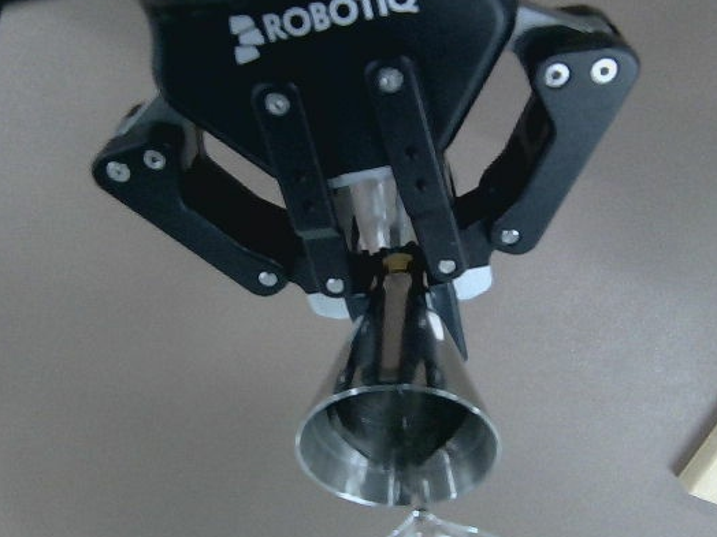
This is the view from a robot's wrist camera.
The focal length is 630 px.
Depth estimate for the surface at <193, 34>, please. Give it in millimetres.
128 millimetres
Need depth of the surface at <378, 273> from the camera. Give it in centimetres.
17.9 centimetres
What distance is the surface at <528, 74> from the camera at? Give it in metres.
0.136 metres
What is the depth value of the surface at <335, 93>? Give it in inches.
5.3 inches
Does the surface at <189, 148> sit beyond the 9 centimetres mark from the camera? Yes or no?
Yes
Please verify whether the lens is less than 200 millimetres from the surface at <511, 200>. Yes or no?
Yes
